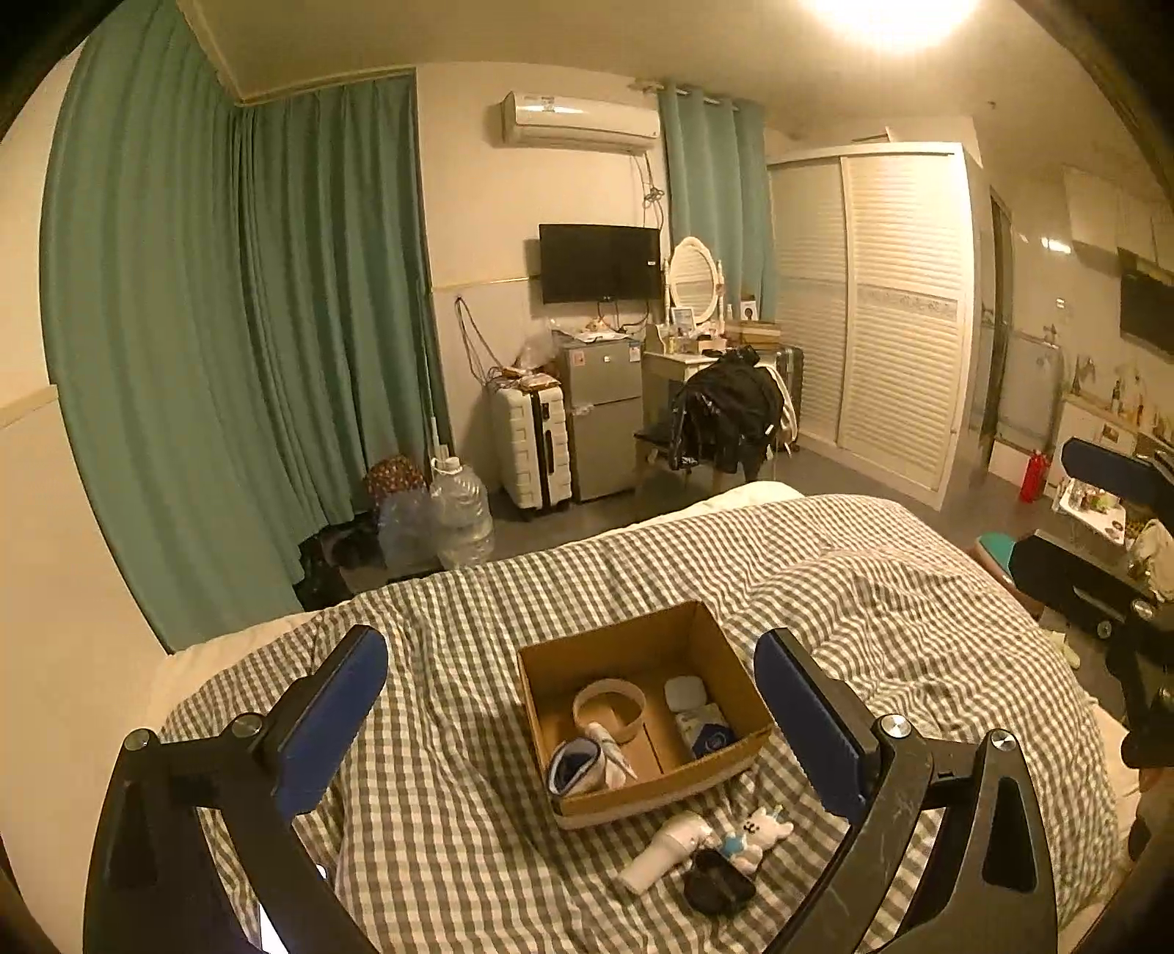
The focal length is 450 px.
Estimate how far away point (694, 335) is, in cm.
236.8
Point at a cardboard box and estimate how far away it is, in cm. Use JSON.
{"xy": [646, 650], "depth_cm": 51.0}
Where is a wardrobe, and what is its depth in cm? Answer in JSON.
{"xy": [878, 303], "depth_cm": 194.1}
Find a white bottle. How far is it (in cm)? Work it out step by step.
Pixel: (458, 494)
Endpoints: (432, 514), (489, 508)
Size in pixels = √((489 - 432)² + (514 - 508)²) = 57 px
Real size ≈ 23.7 cm
Distance from the camera = focal length · real size / size in pixels = 450 · 23.7 / 57 = 187.1 cm
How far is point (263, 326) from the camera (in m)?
1.655
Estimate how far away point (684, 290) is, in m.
2.402
